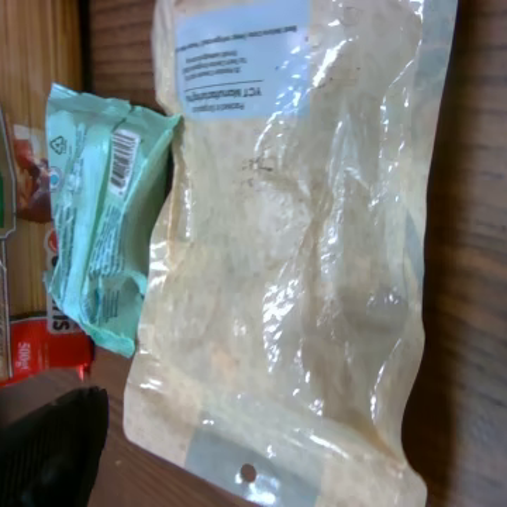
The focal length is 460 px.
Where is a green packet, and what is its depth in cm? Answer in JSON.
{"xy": [110, 135], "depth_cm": 21.2}
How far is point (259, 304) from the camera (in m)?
0.173
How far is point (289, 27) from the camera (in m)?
0.134
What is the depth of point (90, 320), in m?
0.234
